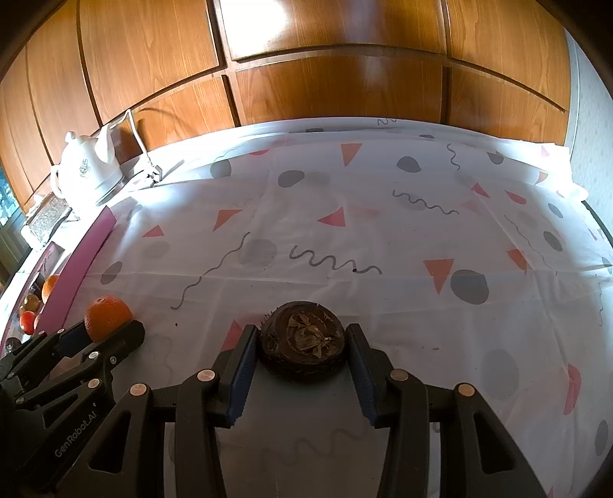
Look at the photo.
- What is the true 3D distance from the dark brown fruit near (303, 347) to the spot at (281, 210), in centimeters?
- 13.8 cm
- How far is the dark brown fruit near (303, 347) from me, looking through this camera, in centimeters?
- 10.2 cm
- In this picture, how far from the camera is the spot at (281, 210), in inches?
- 8.2 in
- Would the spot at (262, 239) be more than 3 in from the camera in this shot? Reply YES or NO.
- YES
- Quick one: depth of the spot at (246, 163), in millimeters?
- 261 mm
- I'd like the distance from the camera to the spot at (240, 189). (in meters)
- 0.244 m
